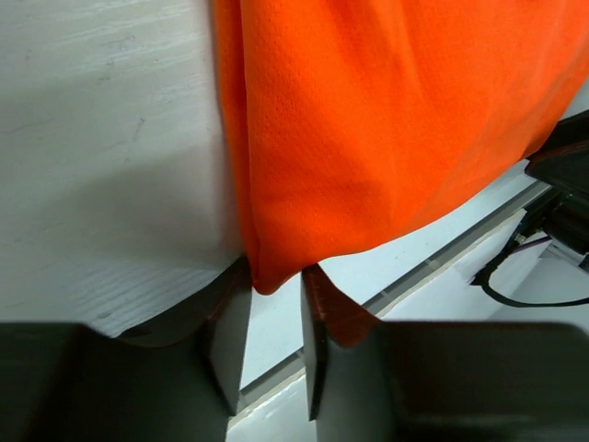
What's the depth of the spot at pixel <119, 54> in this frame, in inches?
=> 3.0 in.
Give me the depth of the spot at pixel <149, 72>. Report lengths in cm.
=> 8.1 cm.
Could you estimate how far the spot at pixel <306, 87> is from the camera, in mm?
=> 90 mm.
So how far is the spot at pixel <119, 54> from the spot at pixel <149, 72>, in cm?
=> 0.7 cm.
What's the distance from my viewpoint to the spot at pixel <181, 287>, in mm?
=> 134 mm.
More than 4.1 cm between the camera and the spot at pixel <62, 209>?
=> Yep.
